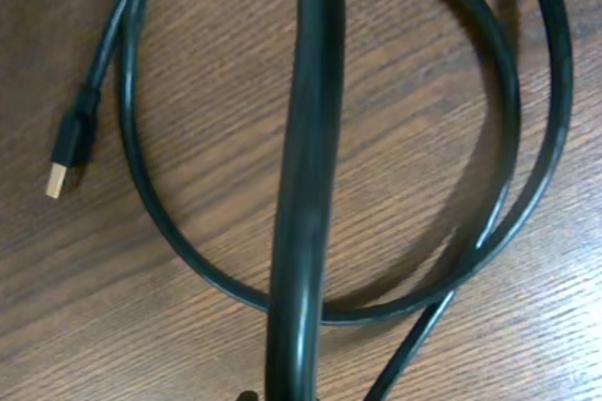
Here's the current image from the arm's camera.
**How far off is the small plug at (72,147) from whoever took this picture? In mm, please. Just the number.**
164

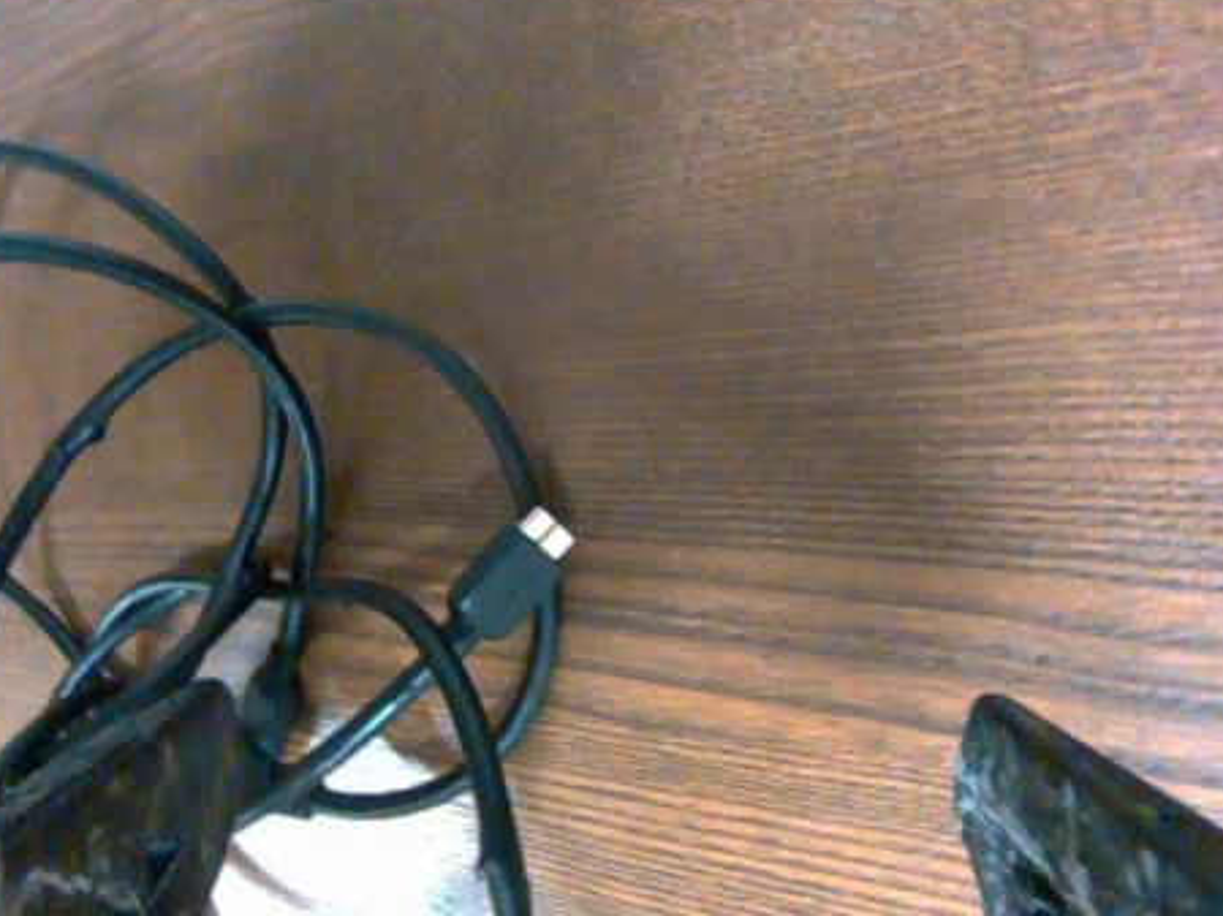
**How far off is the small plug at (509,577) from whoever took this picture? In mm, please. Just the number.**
177

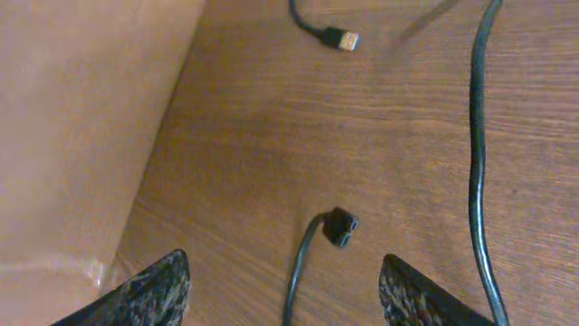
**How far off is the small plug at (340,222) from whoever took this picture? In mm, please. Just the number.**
204

